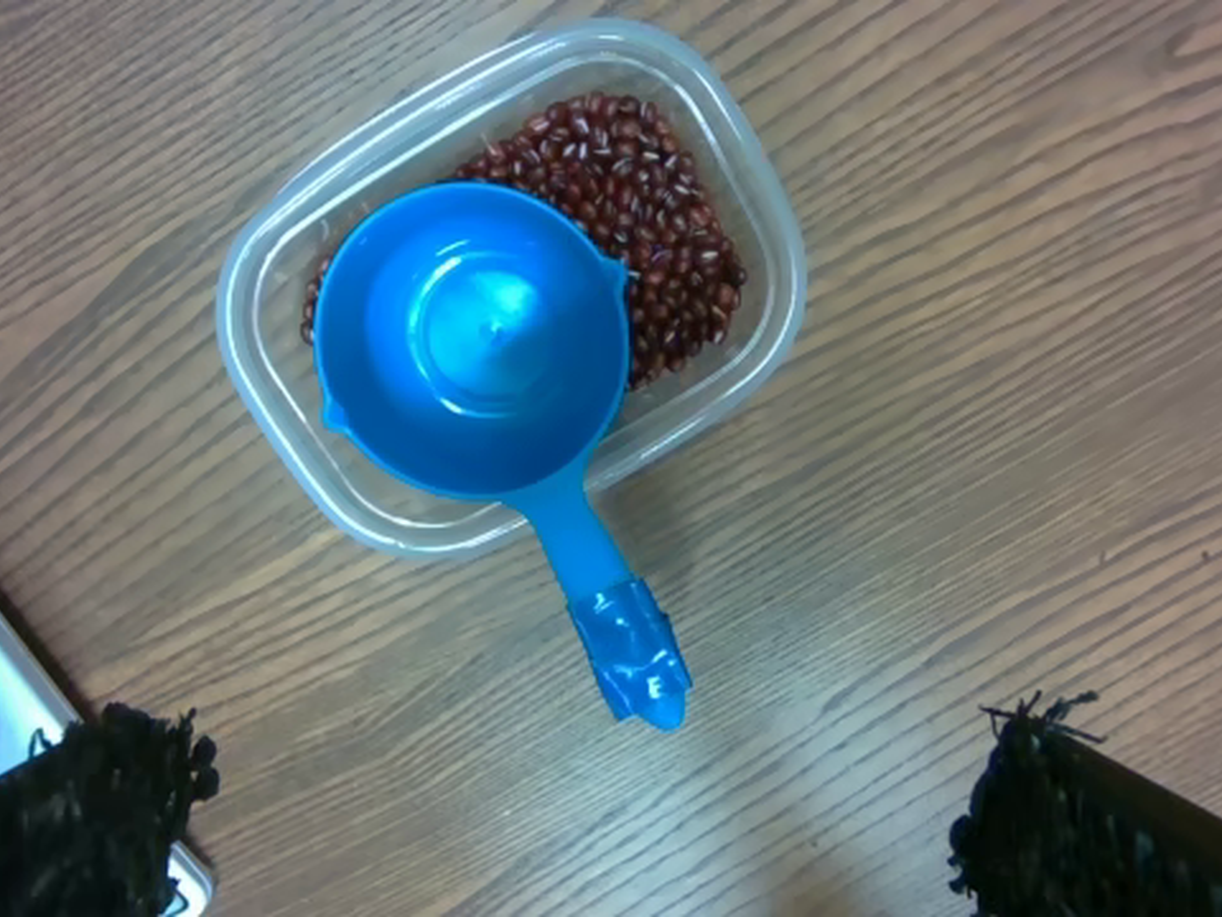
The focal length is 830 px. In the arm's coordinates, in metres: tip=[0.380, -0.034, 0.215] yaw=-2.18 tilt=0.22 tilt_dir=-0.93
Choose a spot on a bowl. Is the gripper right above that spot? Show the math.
Bowl: pixel (612, 54)
Spot straight below the gripper: (558, 468)
Gap right in the picture ~ 0.016 m
Gap up in the picture ~ 0.112 m
Picture right, in the arm's axes = (cos(yaw), sin(yaw)) = (cos(-2.18), sin(-2.18)) = (-0.572, -0.820)
Picture up, in the arm's axes = (-sin(yaw), cos(yaw)) = (0.820, -0.572)
Move = gap right * picture right + gap up * picture up = 0.016 * (-0.572, -0.820) + 0.112 * (0.820, -0.572) = (0.083, -0.077) m
New position = tip + move = (0.380, -0.034) + (0.083, -0.077) = (0.463, -0.111) m
Distance to move = sqrt(0.083**2 + (-0.077)**2) = 0.113 m
Lined up (within 0.02 m)? 0.113 >= 0.02, so no
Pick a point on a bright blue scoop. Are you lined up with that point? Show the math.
Bright blue scoop: pixel (472, 309)
Spot straight below the gripper: (558, 468)
Gap right in the picture ~ -0.026 m
Gap up in the picture ~ 0.042 m
Picture right, in the arm's axes = (cos(yaw), sin(yaw)) = (cos(-2.18), sin(-2.18)) = (-0.572, -0.820)
Picture up, in the arm's axes = (-sin(yaw), cos(yaw)) = (0.820, -0.572)
Move = gap right * picture right + gap up * picture up = -0.026 * (-0.572, -0.820) + 0.042 * (0.820, -0.572) = (0.049, -0.003) m
New position = tip + move = (0.380, -0.034) + (0.049, -0.003) = (0.429, -0.037) m
Distance to move = sqrt(0.049**2 + (-0.003)**2) = 0.049 m
Lined up (within 0.02 m)? 0.049 >= 0.02, so no
